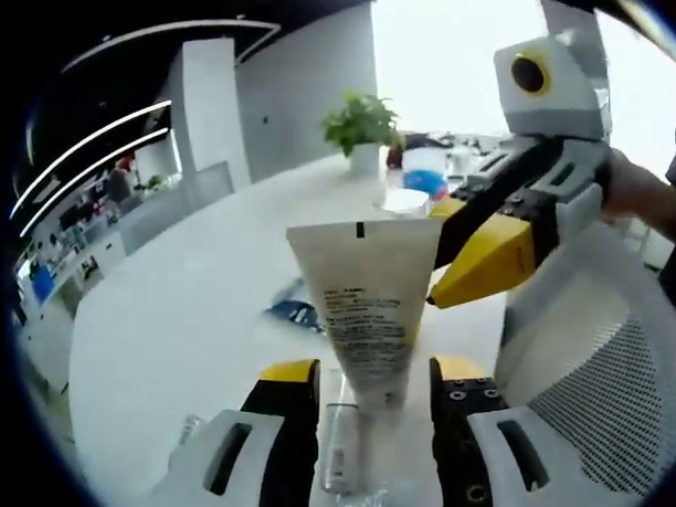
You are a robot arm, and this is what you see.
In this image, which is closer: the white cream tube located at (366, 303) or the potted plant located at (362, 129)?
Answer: The white cream tube
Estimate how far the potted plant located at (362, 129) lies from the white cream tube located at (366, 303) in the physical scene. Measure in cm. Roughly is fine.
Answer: 90 cm
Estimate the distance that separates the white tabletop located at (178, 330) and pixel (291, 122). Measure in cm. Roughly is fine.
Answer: 284 cm
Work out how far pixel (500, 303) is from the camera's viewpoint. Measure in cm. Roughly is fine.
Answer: 26 cm
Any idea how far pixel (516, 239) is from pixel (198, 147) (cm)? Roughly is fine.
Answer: 279 cm
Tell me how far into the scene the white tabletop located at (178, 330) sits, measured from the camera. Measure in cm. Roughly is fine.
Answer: 31 cm
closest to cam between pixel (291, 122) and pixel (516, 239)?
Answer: Pixel (516, 239)
